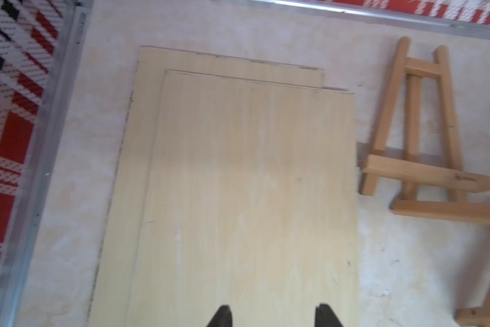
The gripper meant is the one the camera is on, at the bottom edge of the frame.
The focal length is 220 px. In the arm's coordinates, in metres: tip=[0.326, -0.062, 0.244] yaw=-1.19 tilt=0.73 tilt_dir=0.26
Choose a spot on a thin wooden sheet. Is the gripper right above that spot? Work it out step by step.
Thin wooden sheet: pixel (247, 238)
Going straight down, the gripper lands at: (254, 274)
Gap right in the picture ≈ -0.010 m
Gap up in the picture ≈ 0.046 m
Picture right, in the arm's axes = (cos(yaw), sin(yaw)) = (cos(-1.19), sin(-1.19)) = (0.372, -0.928)
Picture up, in the arm's axes = (-sin(yaw), cos(yaw)) = (0.928, 0.372)
Move = gap right × picture right + gap up × picture up = -0.010 × (0.372, -0.928) + 0.046 × (0.928, 0.372) = (0.039, 0.026) m
Target = tip + move = (0.326, -0.062) + (0.039, 0.026) = (0.365, -0.036) m
Length of the move = √(0.039² + 0.026²) = 0.047 m
Lined up (within 0.02 m)? 0.047 ≥ 0.02, so no
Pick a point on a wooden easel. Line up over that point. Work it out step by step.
Wooden easel: pixel (405, 169)
Going straight down, the gripper lands at: (254, 274)
Gap right in the picture ≈ 0.217 m
Gap up in the picture ≈ 0.138 m
Picture right, in the arm's axes = (cos(yaw), sin(yaw)) = (cos(-1.19), sin(-1.19)) = (0.372, -0.928)
Picture up, in the arm's axes = (-sin(yaw), cos(yaw)) = (0.928, 0.372)
Move = gap right × picture right + gap up × picture up = 0.217 × (0.372, -0.928) + 0.138 × (0.928, 0.372) = (0.209, -0.150) m
Target = tip + move = (0.326, -0.062) + (0.209, -0.150) = (0.535, -0.212) m
Length of the move = √(0.209² + (-0.150)²) = 0.257 m
Lined up before moving (within 0.02 m)? 0.257 ≥ 0.02, so no
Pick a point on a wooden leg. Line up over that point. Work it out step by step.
Wooden leg: pixel (396, 77)
Going straight down, the gripper lands at: (254, 274)
Gap right in the picture ≈ 0.233 m
Gap up in the picture ≈ 0.298 m
Picture right, in the arm's axes = (cos(yaw), sin(yaw)) = (cos(-1.19), sin(-1.19)) = (0.372, -0.928)
Picture up, in the arm's axes = (-sin(yaw), cos(yaw)) = (0.928, 0.372)
Move = gap right × picture right + gap up × picture up = 0.233 × (0.372, -0.928) + 0.298 × (0.928, 0.372) = (0.363, -0.105) m
Target = tip + move = (0.326, -0.062) + (0.363, -0.105) = (0.689, -0.167) m
Length of the move = √(0.363² + (-0.105)²) = 0.378 m
Lined up before moving (within 0.02 m)? 0.378 ≥ 0.02, so no
